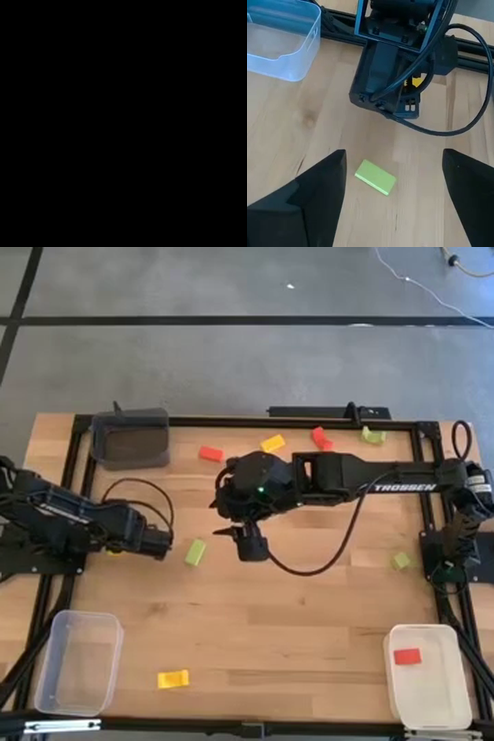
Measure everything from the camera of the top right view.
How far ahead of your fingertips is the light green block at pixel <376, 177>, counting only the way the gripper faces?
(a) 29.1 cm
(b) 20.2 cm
(b)
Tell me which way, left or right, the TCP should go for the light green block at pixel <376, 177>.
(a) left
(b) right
(a)
